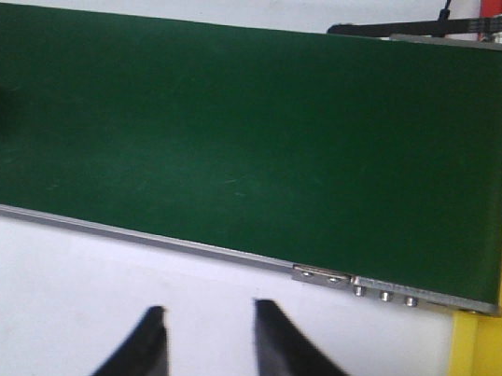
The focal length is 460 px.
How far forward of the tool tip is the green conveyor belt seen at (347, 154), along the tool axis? 18 cm.
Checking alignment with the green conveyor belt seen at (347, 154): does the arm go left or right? Right.
